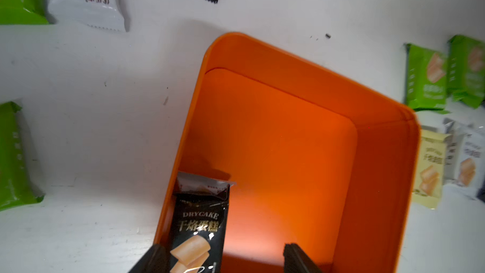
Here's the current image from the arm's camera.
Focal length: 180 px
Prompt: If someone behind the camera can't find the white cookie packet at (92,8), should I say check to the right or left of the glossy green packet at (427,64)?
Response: Left

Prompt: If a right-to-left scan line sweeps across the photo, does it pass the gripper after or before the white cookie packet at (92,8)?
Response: Before

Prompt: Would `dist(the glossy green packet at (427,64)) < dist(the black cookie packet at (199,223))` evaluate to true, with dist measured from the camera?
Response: No

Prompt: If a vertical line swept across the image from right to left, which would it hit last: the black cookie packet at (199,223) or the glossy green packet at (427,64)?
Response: The black cookie packet

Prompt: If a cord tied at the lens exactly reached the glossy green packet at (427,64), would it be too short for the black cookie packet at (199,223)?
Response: No

